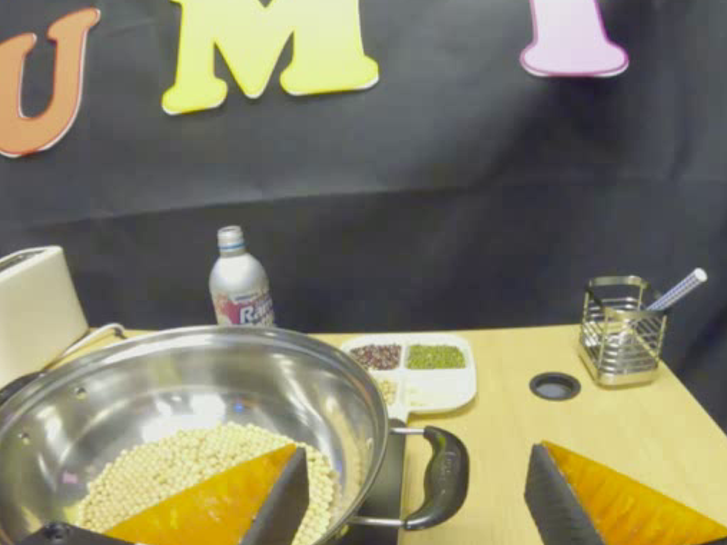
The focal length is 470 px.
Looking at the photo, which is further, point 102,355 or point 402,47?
point 402,47

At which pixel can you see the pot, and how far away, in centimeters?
(168, 402), 33.3 centimeters

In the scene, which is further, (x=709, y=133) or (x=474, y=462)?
(x=709, y=133)

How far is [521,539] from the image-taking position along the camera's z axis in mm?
245

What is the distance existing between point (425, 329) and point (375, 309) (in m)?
0.089

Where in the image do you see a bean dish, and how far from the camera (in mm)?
[417,359], 507 mm

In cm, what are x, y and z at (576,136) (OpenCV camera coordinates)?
(30.6, -22.9, 59.1)

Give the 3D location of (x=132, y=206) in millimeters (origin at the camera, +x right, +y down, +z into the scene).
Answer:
(-400, -127, 710)

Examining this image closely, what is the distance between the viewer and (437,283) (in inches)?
27.51

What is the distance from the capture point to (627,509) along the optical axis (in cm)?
8.5

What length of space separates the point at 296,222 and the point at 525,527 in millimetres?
569

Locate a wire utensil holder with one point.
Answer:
(620, 329)

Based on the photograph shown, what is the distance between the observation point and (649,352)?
389mm

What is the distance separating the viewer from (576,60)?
1.814ft

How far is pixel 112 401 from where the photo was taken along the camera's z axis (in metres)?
0.318

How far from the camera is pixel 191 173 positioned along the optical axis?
69.1 cm

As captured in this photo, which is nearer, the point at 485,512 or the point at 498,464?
the point at 485,512

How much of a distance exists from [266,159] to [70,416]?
1.670 feet

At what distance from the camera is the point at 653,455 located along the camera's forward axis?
295mm

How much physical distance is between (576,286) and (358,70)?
50.3cm
